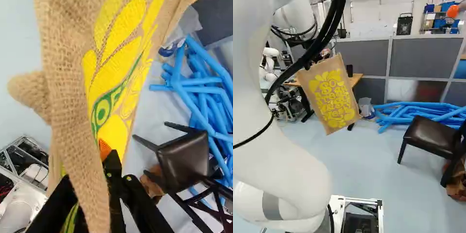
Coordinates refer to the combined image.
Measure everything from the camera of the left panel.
- checking depth order, pixel (89,199) or pixel (176,103) nearer the camera?
- Pixel (89,199).
- Estimate the distance from the camera to pixel (138,210). Measure in inches.
- Approximately 4.1 inches.
- Report the depth value at pixel (208,43). Measure in inches.
- Approximately 48.6 inches.
- camera to pixel (113,213) longer than camera to pixel (176,56)? (Y/N)
- N.
